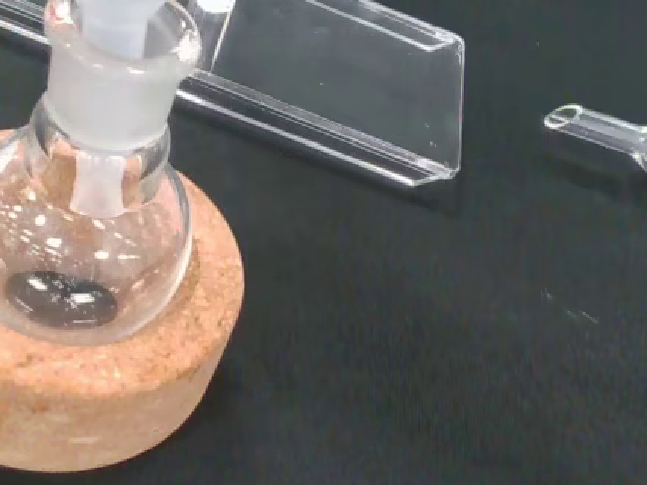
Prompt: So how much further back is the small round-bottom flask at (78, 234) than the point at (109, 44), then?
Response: ~1.0 inches

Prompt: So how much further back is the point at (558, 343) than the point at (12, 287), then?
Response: ~4.1 inches

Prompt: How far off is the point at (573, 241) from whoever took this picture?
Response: ~12.8 inches

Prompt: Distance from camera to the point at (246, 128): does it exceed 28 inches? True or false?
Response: False

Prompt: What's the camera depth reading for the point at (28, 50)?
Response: ~11.3 inches

